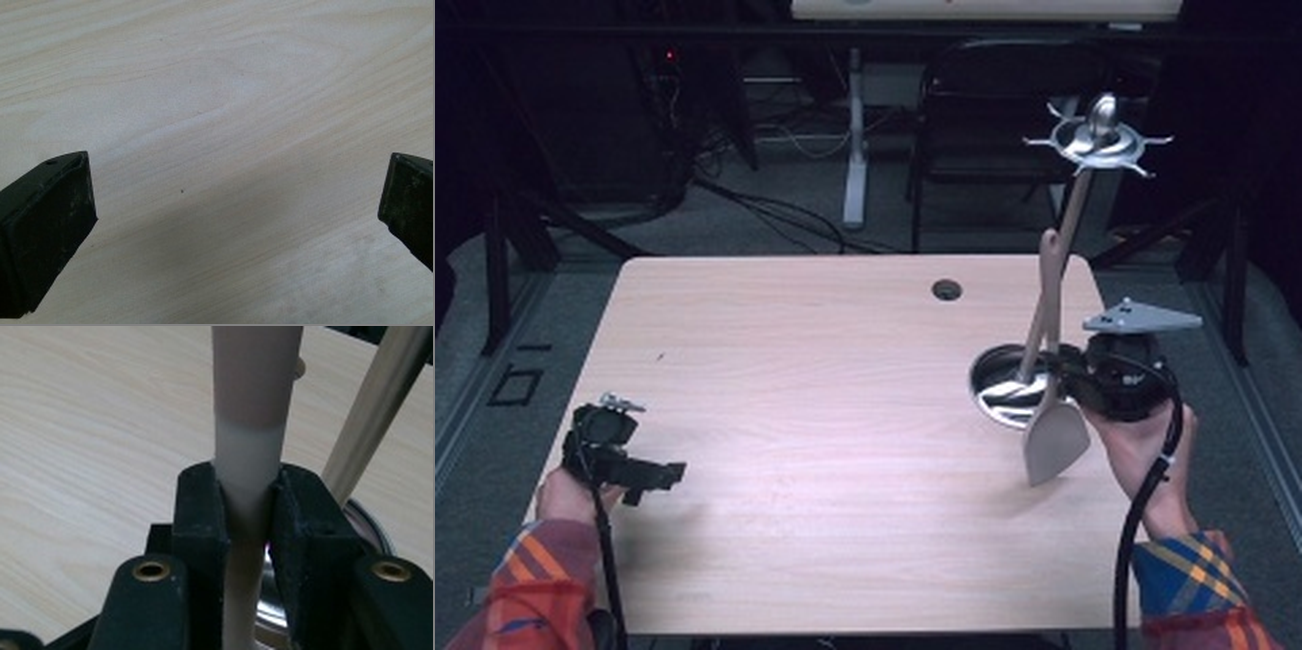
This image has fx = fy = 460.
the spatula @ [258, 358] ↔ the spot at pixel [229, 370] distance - 0.6 cm
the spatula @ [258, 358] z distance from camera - 7.4 cm
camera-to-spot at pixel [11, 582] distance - 29.8 cm
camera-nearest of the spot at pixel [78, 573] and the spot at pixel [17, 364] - the spot at pixel [78, 573]
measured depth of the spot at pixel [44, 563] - 30.9 cm
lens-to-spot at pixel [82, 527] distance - 32.8 cm
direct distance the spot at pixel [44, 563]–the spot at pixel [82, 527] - 3.6 cm
